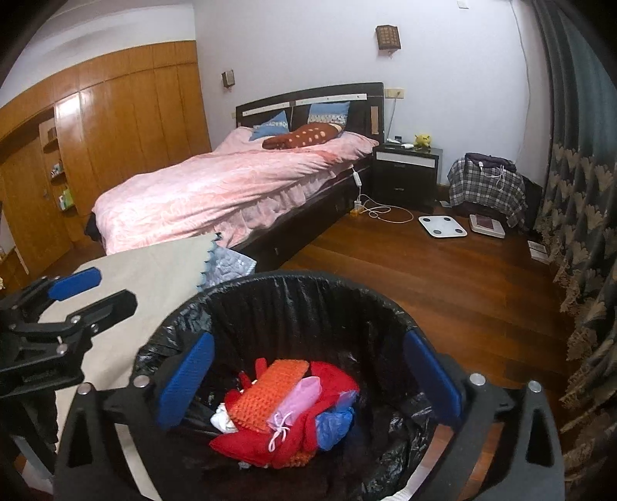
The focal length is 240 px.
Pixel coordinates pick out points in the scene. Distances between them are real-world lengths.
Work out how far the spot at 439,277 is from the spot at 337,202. Approximately 82.4 centimeters.
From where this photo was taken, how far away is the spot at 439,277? Approximately 105.4 centimeters.
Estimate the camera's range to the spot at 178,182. Approximately 107.7 centimeters.
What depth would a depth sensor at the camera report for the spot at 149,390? Approximately 6.5 centimeters.
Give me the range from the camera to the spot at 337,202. Approximately 154.5 centimeters.
